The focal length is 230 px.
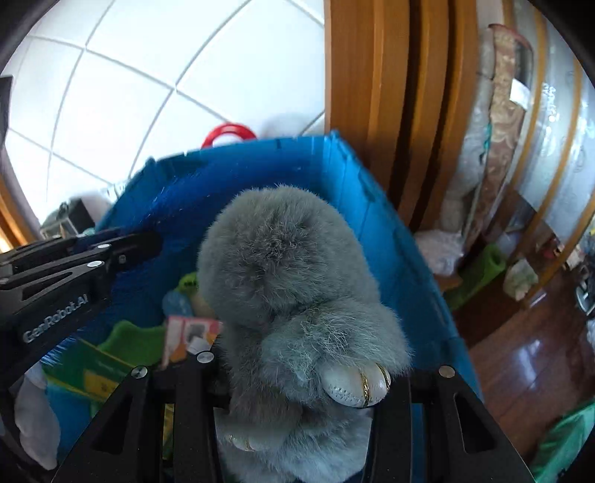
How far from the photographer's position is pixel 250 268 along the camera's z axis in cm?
8.8

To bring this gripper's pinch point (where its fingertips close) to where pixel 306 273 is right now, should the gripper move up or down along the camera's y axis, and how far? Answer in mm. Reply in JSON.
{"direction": "up", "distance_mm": 29}

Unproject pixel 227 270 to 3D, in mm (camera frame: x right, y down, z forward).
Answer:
(-26, 7, 90)

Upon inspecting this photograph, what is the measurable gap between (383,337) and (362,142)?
66.2cm

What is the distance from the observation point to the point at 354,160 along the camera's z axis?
30.9 cm

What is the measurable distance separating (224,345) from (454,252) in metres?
0.871

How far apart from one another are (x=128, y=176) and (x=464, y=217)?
4.422ft

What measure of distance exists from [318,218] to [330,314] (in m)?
0.039

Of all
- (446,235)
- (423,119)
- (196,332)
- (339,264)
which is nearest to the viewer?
(339,264)

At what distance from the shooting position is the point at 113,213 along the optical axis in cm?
26.2

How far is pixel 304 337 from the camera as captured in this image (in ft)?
0.246

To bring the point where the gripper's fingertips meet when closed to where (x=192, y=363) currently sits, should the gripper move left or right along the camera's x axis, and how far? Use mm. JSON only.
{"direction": "left", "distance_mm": 40}

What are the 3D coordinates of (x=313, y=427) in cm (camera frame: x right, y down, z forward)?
(0.8, 6.5, 6.8)

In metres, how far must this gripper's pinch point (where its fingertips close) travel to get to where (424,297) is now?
0.114

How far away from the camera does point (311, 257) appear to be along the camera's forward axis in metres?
0.087

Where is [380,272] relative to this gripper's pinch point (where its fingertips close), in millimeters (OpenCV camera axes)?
(100, -15, 121)

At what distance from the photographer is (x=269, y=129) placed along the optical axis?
63.7 cm

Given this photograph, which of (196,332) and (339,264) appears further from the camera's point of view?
(196,332)

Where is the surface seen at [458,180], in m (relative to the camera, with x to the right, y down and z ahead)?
(0.629, -0.278, 0.674)

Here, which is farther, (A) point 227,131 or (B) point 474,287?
(B) point 474,287

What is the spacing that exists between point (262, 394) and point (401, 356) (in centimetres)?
5.2

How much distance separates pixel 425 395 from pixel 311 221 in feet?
0.277

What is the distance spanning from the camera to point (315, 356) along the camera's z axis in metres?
0.070

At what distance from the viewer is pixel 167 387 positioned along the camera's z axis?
0.216ft

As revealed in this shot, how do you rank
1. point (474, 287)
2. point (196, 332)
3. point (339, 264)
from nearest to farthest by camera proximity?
point (339, 264) < point (196, 332) < point (474, 287)

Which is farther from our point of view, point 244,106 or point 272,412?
point 244,106

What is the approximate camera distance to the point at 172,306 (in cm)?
35.1
